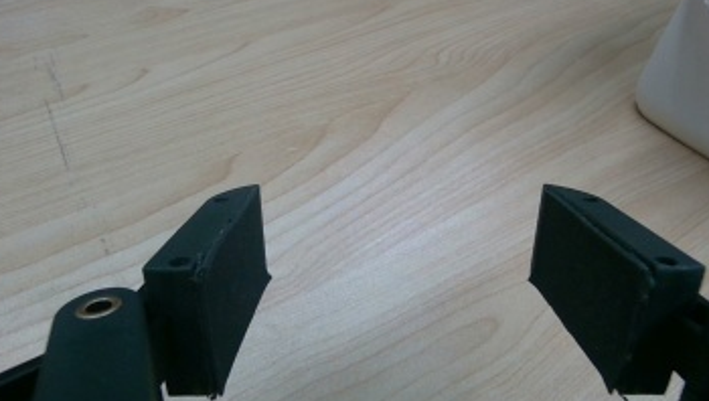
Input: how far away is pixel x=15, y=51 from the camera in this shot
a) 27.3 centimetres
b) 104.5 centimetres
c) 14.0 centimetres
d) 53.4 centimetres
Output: a) 27.3 centimetres
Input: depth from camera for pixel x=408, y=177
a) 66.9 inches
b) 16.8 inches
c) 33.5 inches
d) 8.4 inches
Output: d) 8.4 inches
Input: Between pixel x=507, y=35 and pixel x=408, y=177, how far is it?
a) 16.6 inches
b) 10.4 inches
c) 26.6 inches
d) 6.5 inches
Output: d) 6.5 inches
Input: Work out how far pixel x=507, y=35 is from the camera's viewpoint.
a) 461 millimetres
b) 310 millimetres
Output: b) 310 millimetres
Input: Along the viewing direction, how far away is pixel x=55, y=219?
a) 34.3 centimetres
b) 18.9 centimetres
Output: b) 18.9 centimetres
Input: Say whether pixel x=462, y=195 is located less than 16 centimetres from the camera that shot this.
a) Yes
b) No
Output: b) No
